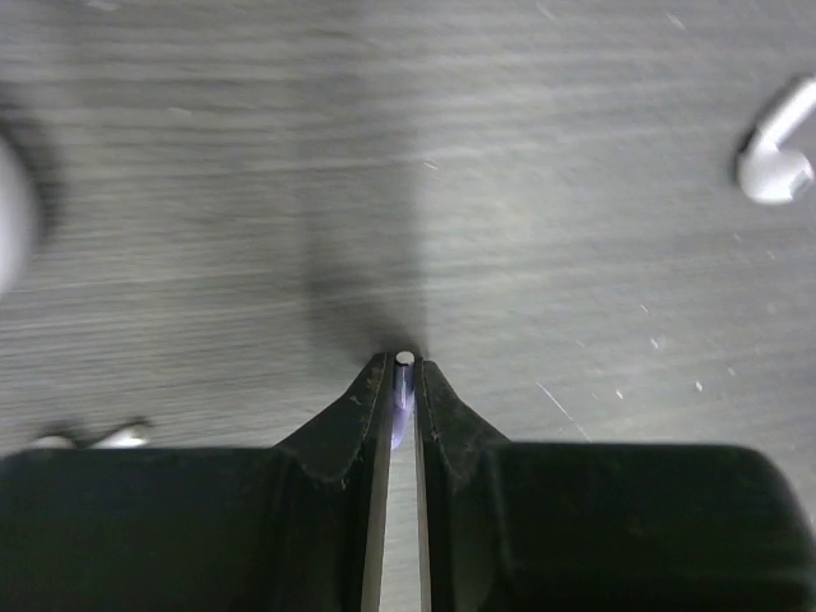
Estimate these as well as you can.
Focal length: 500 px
How far is the white earbud at pixel (x=772, y=175) displaced sideways from the gripper fingers?
Options: left by 102 mm | right by 102 mm
Answer:
right by 102 mm
Looking down the gripper's axis, how far ahead of the tips is the white earbud at pixel (x=772, y=175)?
Options: 33 mm | 11 mm | 19 mm | 56 mm
Answer:
33 mm
